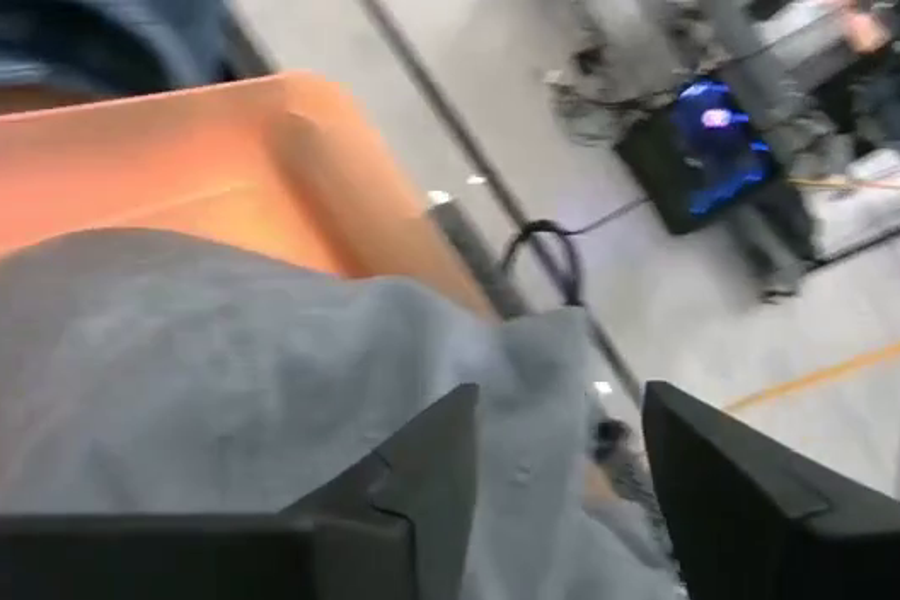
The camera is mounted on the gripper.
Input: Fingertips to the orange bin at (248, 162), what's the distance? Roughly is fine.
Output: 0.20 metres
